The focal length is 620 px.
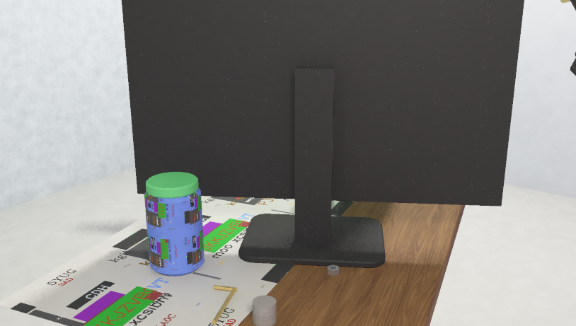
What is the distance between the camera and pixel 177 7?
0.89 meters

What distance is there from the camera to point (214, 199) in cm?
116.1

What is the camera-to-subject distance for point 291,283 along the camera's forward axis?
85.6 centimetres

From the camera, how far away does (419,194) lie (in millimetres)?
941

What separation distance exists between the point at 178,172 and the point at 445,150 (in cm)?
39.2

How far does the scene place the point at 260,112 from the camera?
92.7cm

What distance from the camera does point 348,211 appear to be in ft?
3.63

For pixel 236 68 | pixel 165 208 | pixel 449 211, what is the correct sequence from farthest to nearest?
pixel 449 211 > pixel 236 68 > pixel 165 208

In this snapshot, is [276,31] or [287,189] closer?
[276,31]

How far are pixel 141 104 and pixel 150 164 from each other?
96 mm

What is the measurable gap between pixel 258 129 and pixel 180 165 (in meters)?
0.14

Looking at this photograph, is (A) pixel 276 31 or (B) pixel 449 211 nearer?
(A) pixel 276 31

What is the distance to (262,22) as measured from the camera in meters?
0.89

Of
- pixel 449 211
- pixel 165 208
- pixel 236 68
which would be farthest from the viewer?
pixel 449 211

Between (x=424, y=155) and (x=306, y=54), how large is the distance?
0.23 m

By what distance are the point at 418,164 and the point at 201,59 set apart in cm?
35.7

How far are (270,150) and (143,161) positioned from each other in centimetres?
20.3

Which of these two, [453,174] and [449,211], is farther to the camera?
[449,211]

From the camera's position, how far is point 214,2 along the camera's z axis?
2.900 feet

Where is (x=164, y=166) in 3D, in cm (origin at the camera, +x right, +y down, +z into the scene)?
(-19.3, 0.6, 96.9)

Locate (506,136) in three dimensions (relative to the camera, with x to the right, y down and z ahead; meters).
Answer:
(0.316, -0.039, 0.900)

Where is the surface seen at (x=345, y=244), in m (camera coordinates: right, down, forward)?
(0.089, 0.125, 0.953)

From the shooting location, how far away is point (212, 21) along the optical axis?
35.13 inches
